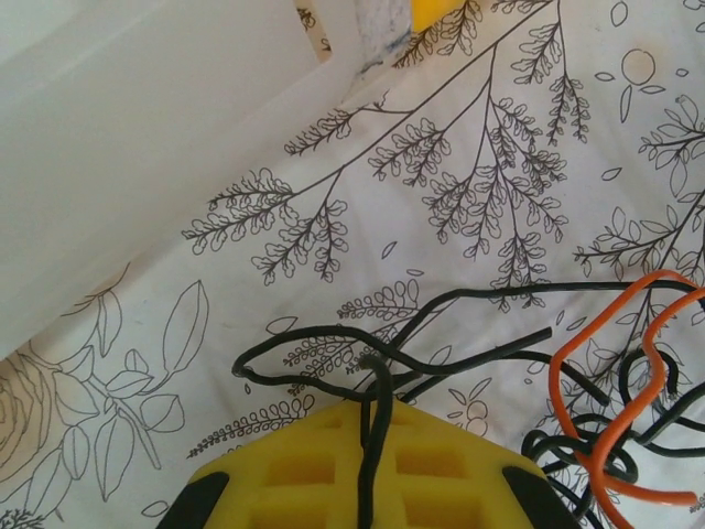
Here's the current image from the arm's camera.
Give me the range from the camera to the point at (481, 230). 0.100 m
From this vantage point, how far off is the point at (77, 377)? 0.091 m
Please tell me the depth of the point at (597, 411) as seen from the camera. 0.102 m
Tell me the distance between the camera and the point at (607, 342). 0.103 m
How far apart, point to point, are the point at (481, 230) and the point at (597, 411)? 0.052 m
